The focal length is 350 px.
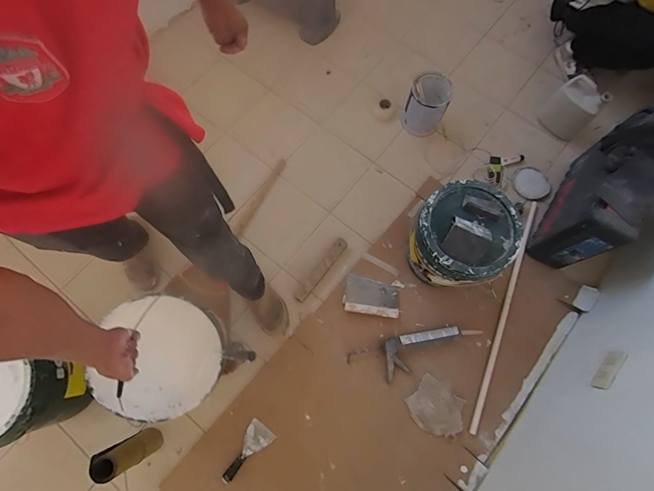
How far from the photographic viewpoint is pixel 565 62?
1831 millimetres

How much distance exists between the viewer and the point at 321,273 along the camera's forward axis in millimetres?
1380

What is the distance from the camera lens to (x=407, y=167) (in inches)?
63.88

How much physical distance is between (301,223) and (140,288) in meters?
0.694

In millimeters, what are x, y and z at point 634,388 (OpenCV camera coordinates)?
(1085, 505, 1238)

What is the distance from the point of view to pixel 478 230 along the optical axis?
1058mm

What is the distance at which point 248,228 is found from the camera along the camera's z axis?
4.883 ft

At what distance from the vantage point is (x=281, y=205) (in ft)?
5.105

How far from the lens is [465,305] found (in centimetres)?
135.6

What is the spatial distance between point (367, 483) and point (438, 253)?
83.6cm

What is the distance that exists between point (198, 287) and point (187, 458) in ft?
1.964

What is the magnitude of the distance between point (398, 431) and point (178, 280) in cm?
98.5

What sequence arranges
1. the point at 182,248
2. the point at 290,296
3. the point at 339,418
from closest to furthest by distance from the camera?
the point at 182,248
the point at 339,418
the point at 290,296

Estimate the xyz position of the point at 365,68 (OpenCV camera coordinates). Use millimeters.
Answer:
(198, -901, 1789)

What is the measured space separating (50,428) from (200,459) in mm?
545

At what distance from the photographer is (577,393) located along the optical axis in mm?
1321

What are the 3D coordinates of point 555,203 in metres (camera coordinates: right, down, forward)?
(0.903, -0.166, 1.388)

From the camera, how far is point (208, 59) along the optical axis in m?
1.728

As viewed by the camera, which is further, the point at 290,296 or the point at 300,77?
the point at 300,77

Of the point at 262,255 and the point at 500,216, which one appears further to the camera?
the point at 262,255

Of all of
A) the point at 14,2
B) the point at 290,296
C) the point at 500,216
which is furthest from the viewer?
the point at 290,296

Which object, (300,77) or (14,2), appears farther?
(300,77)

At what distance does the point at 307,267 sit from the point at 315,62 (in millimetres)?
1104
